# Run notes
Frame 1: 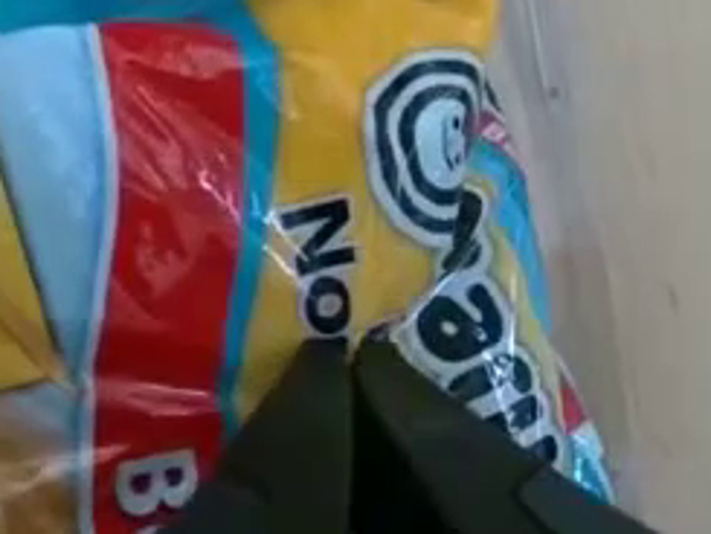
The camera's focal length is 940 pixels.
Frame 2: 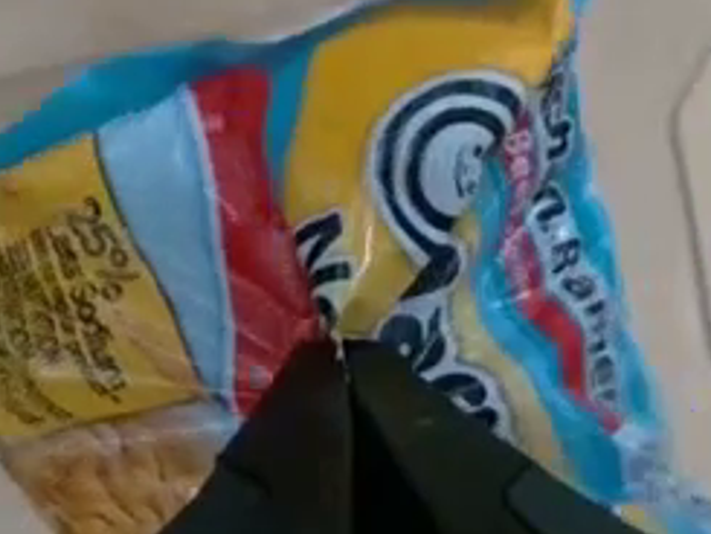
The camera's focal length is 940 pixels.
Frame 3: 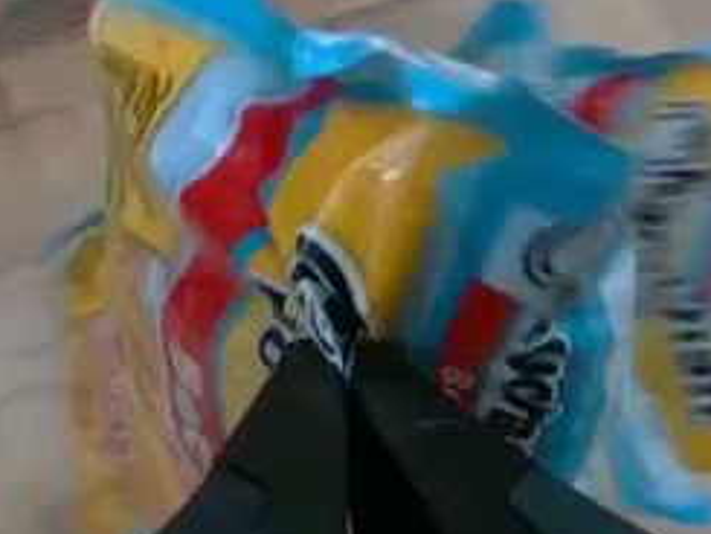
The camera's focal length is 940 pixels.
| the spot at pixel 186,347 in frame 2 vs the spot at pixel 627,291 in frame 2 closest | the spot at pixel 186,347 in frame 2 |
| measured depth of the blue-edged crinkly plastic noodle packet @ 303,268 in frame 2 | 11cm |
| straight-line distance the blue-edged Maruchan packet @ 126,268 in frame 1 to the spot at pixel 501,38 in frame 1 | 8cm |
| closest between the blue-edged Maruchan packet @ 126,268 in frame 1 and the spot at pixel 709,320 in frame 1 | the blue-edged Maruchan packet @ 126,268 in frame 1 |
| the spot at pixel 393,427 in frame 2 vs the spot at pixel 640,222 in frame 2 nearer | the spot at pixel 393,427 in frame 2 |
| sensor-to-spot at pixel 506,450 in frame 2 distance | 8cm |
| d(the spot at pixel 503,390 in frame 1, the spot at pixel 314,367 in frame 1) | 3cm |
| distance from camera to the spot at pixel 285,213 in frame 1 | 10cm |
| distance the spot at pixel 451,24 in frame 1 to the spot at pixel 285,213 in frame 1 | 3cm |
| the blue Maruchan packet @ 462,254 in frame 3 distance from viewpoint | 11cm |
